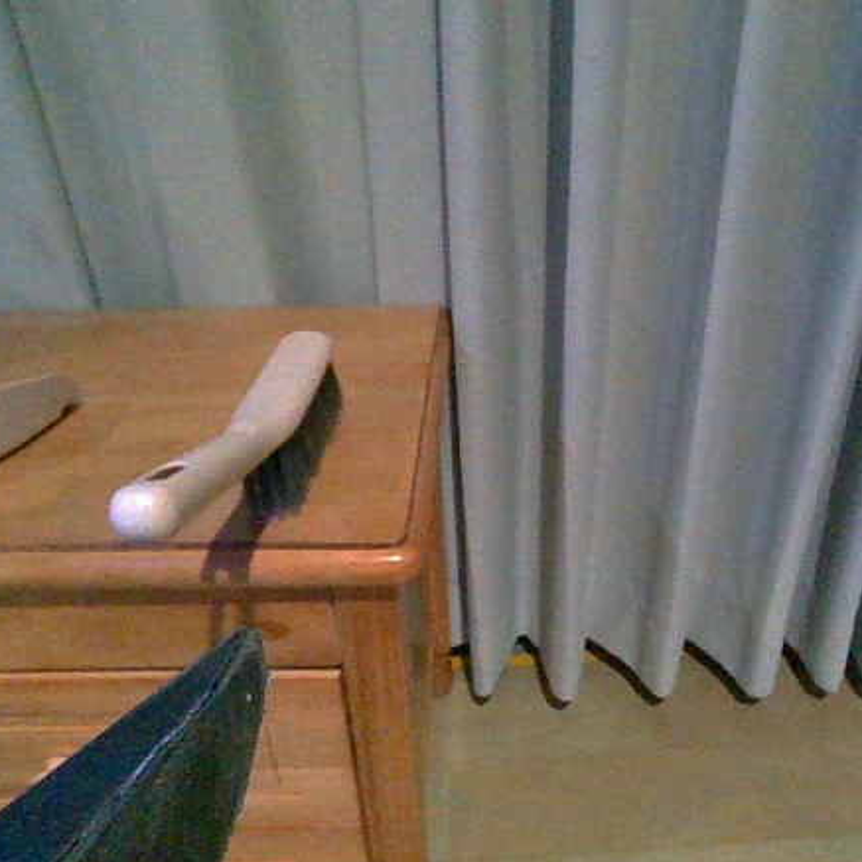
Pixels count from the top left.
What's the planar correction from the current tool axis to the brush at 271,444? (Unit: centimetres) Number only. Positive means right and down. (-13.8, 12.1)
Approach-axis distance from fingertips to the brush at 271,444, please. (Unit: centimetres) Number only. 29.4
